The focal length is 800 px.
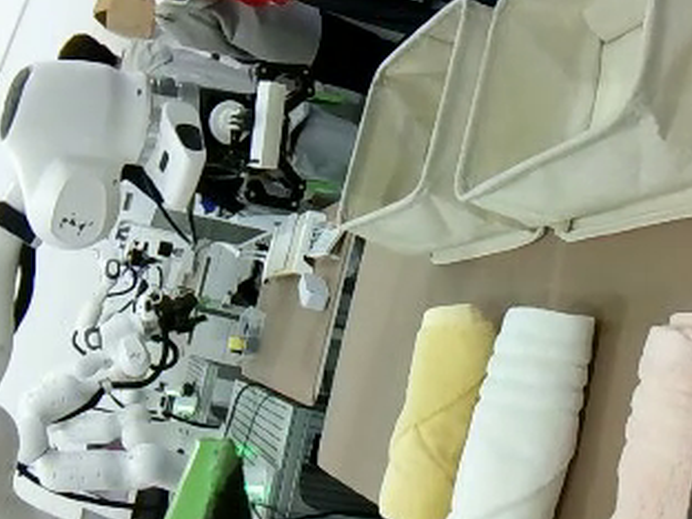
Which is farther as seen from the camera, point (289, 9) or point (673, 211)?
point (289, 9)

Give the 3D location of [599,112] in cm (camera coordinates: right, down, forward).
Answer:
(23.5, -13.9, 71.2)

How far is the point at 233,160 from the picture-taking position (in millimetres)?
726

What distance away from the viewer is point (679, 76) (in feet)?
1.461

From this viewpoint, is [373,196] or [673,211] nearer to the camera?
[673,211]

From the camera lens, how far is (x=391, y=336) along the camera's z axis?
3.602ft

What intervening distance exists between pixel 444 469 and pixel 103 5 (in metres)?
5.183

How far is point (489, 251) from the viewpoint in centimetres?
86.2

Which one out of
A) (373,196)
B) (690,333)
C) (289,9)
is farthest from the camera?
(289,9)

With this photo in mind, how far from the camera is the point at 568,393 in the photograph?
602 mm

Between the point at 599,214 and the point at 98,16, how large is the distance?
531.3cm

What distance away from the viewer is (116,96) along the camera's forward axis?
692 millimetres

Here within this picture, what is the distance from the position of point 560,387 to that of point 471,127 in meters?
0.252

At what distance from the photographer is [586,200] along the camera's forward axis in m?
0.589

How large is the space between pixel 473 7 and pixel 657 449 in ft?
1.595

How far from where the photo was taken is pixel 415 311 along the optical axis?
40.62 inches

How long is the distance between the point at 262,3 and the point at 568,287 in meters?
3.146

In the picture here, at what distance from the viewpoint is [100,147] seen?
0.692m

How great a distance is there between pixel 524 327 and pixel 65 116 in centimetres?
43.3

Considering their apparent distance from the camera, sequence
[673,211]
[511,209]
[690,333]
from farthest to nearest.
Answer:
[511,209], [673,211], [690,333]

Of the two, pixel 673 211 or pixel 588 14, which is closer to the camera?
pixel 673 211

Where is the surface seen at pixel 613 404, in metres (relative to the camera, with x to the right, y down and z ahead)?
(0.204, 0.114, 0.586)

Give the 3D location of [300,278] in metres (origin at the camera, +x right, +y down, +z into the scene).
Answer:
(-0.141, 0.058, 2.447)
